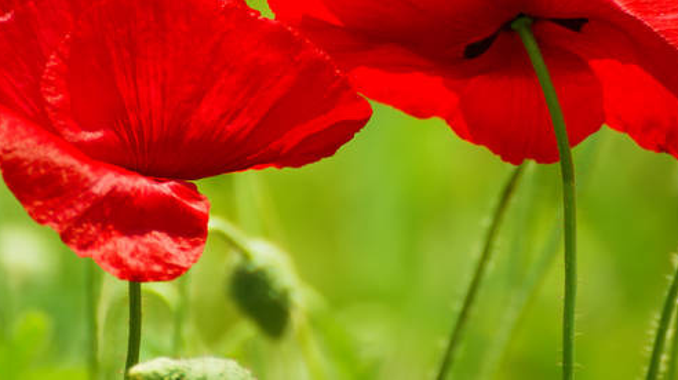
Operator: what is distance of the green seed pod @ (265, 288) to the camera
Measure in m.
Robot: 0.412
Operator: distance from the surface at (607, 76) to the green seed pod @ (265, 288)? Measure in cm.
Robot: 9.3
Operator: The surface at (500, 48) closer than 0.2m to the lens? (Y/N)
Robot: N
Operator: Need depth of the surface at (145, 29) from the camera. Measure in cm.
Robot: 31.4
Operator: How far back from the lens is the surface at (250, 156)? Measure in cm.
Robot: 32.3
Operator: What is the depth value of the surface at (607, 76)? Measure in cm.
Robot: 35.2
